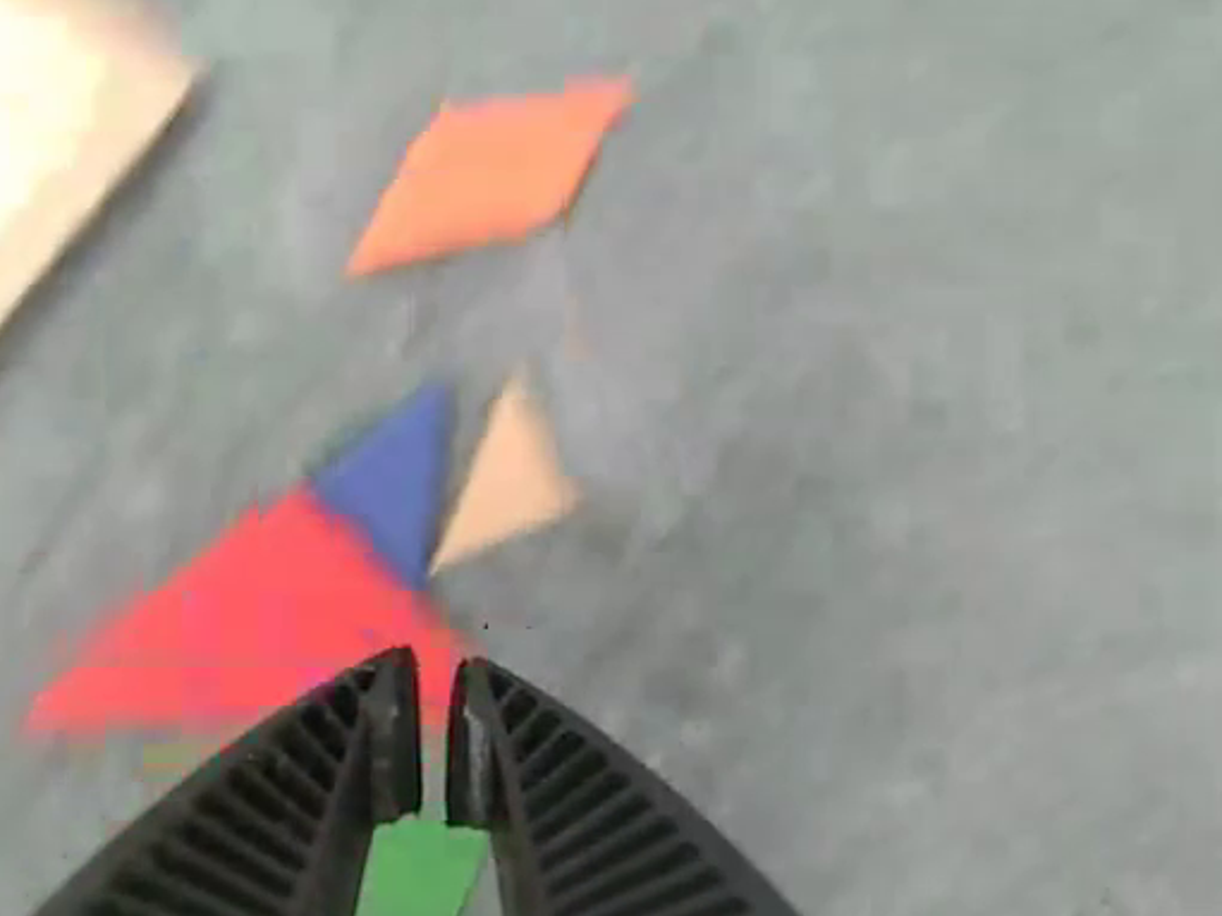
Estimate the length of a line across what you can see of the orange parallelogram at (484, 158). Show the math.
Physical size ≈ 3.1 cm
Opposite edges: (470, 102), (504, 239)
Size in pixels = √((504 - 470)² + (239 - 102)²) = 141 px
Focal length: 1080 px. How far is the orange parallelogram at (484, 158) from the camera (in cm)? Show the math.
Distance = focal length × physical size / size in pixels = 1080 × 3.1 / 141 = 23.7 cm
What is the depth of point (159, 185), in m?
0.216
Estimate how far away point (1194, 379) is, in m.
0.313
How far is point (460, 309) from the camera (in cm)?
23.7
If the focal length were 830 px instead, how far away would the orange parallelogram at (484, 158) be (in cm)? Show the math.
Distance = focal length × physical size / size in pixels = 830 × 3.1 / 141 = 18.2 cm
